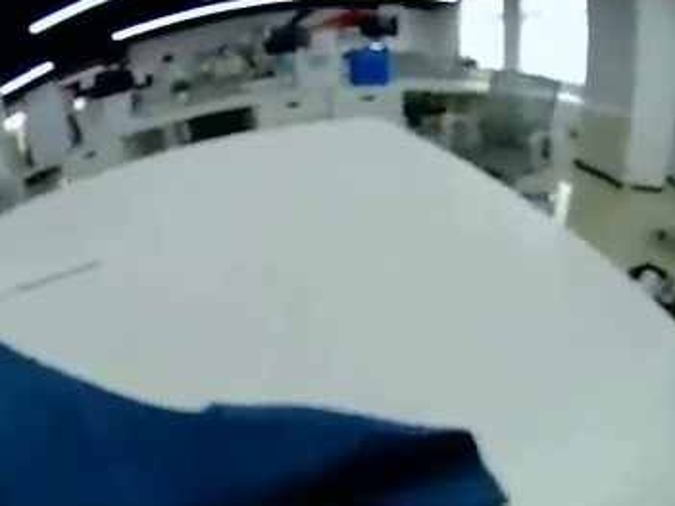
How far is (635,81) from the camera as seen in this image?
272.9 cm

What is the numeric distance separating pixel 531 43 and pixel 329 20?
9.884 feet

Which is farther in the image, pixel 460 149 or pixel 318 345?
pixel 460 149

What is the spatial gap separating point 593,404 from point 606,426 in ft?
0.05

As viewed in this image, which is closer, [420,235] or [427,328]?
[427,328]

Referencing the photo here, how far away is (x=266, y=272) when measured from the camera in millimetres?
302

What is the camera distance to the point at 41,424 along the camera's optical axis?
17.3 centimetres

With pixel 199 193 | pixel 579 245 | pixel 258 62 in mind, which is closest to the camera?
pixel 579 245

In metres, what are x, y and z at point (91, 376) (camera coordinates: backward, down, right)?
(-0.213, 0.069, -0.157)

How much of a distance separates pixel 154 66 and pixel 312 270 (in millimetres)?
6708

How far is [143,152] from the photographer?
7.618 ft

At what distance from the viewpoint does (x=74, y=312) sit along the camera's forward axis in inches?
11.39

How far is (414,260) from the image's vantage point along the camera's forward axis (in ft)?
0.97

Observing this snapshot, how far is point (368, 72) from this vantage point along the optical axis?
2.29 m

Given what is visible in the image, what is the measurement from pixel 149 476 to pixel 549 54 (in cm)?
584.2

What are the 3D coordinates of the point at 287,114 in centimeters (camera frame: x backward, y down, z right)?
(-216.1, -78.6, -27.1)

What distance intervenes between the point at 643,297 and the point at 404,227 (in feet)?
0.67

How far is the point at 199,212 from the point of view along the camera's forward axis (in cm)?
45.2

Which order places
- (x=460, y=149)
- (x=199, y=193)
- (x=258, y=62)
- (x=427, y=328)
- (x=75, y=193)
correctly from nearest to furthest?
(x=427, y=328), (x=199, y=193), (x=75, y=193), (x=460, y=149), (x=258, y=62)

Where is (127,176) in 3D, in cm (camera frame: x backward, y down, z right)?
(-76.1, -18.4, -43.1)

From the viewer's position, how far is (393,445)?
5.08 inches

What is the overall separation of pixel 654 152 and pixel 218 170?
13.678 ft
